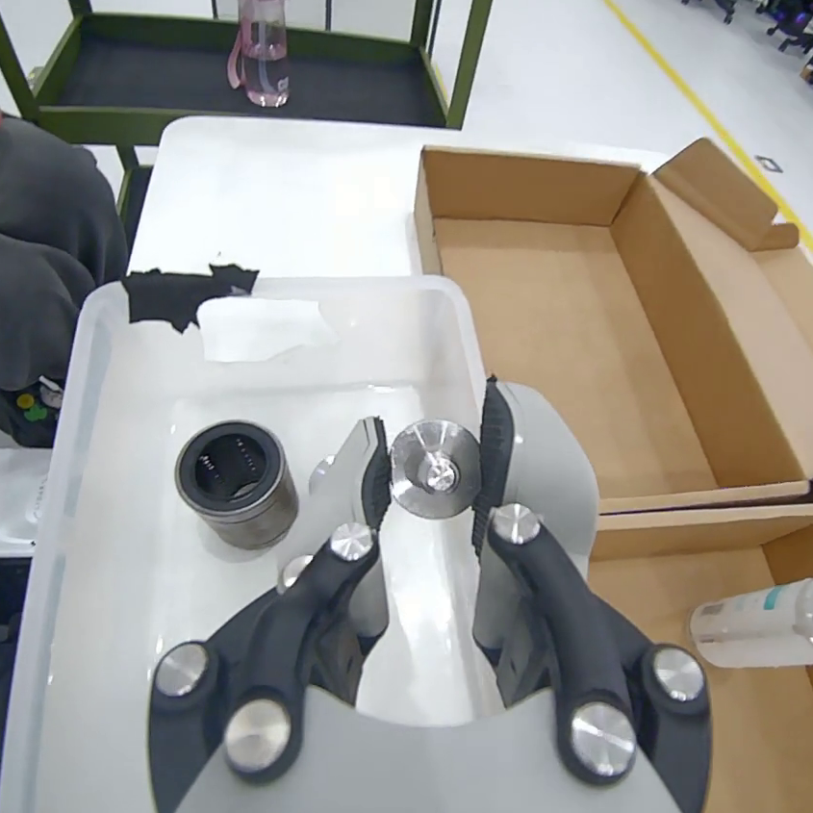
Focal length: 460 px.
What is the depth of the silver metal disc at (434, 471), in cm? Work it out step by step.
Physical size: about 2.7 cm
Edge pixels: (434, 419), (434, 520)
Size in the image = 520 - 419 = 101 px
Depth = focal length * physical size / size in the image = 460 * 2.7 / 101 = 12.3 cm
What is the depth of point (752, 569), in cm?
31.9
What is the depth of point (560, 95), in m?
1.887
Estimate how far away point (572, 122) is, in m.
1.793
